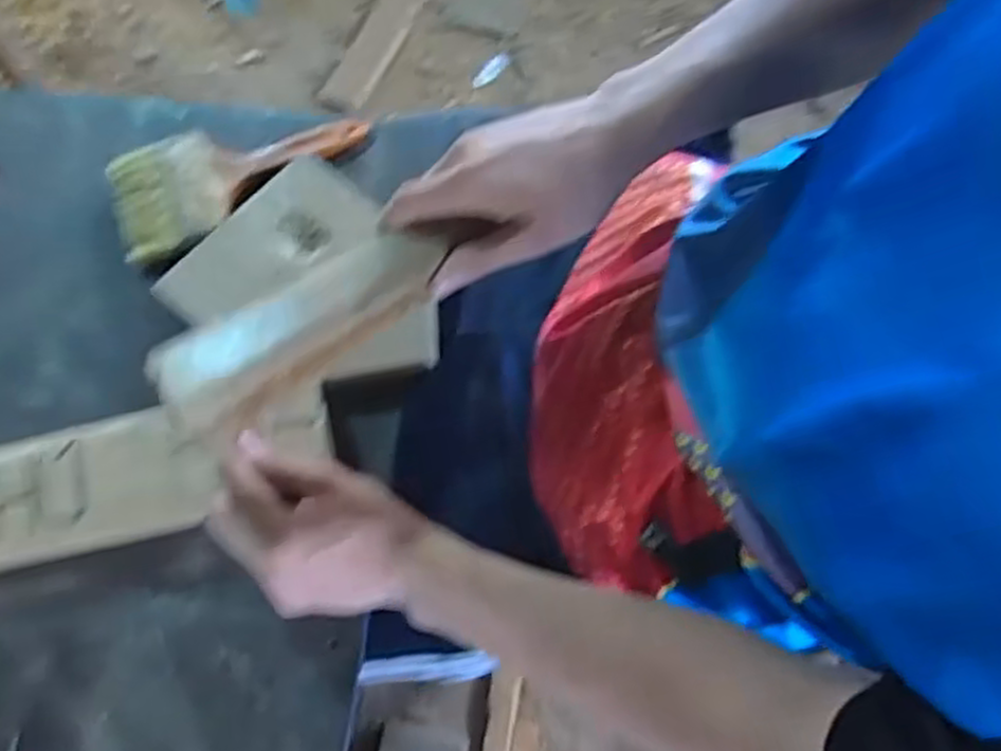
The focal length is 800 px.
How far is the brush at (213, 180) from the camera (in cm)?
59.7
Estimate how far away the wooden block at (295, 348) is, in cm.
44.1
